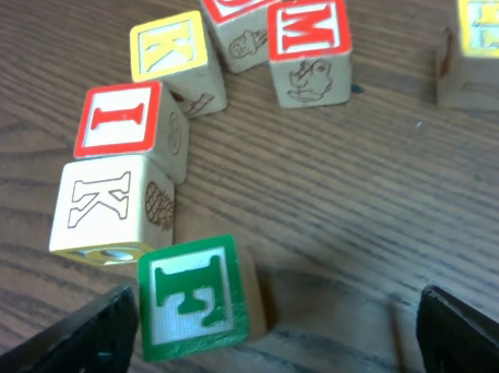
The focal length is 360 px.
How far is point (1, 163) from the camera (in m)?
0.16
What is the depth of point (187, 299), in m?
0.10
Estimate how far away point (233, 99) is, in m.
0.16
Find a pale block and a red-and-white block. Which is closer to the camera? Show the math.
Pale block: pixel (115, 208), depth ≈ 11.1 cm
Red-and-white block: pixel (308, 20), depth ≈ 13.2 cm
Comparison: 11.1 < 13.2
Closer to the camera: pale block
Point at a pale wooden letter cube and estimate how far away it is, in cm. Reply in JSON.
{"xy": [498, 51], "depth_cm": 11.8}
